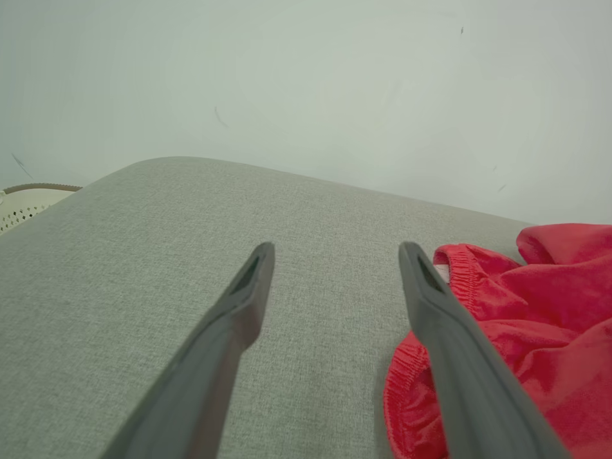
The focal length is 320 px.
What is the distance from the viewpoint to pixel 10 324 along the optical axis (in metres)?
0.198

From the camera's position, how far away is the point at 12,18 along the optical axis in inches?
21.30

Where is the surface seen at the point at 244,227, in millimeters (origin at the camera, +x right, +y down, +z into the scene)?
(-57, -2, 298)

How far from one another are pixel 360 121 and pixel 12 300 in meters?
0.504

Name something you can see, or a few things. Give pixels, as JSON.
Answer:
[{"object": "garment", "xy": [596, 320]}]

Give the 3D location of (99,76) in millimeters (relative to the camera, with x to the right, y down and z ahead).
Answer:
(-373, -277, 574)

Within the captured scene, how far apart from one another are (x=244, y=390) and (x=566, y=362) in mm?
170

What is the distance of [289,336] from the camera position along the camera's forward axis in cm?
20.4

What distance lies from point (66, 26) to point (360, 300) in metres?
0.681

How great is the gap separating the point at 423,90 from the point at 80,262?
525 millimetres

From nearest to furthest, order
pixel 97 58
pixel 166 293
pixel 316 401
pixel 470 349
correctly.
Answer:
pixel 470 349, pixel 316 401, pixel 166 293, pixel 97 58

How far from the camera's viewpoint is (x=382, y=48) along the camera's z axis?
1.613 ft

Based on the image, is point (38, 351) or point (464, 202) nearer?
point (38, 351)

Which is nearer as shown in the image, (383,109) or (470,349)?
(470,349)

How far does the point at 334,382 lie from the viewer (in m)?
0.183

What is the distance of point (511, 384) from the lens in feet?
0.183

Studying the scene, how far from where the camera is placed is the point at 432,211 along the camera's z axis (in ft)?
1.279

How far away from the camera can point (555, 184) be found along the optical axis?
552 millimetres
